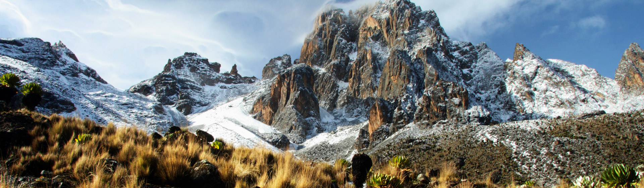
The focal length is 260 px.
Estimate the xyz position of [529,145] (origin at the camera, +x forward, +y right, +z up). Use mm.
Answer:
(27891, 22322, -5567)

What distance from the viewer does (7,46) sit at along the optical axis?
7862 cm

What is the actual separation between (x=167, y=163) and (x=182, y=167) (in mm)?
257

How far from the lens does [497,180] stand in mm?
21531

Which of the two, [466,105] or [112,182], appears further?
[466,105]

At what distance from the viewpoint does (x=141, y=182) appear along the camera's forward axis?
13.2 ft

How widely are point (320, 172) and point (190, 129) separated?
17430 millimetres

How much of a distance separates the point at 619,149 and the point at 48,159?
3489 centimetres

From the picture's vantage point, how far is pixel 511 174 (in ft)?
79.0

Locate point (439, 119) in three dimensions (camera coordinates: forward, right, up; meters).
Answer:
(62.06, 28.02, -6.05)

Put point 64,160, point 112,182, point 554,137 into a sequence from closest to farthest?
point 112,182 → point 64,160 → point 554,137

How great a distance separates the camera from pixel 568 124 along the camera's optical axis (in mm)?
29016

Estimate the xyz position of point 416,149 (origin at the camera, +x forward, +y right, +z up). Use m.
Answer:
(38.03, 13.83, -8.08)

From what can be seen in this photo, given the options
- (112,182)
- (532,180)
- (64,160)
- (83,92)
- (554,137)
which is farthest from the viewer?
(83,92)

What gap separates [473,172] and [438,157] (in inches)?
260

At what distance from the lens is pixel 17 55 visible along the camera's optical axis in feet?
252

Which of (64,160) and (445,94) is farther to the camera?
(445,94)

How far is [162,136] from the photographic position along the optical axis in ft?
29.9

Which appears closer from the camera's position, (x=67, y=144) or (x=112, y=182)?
(x=112, y=182)

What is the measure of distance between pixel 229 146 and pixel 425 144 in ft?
118

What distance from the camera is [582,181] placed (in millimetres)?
6281

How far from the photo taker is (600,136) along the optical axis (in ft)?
80.8

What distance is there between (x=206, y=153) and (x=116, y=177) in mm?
2563
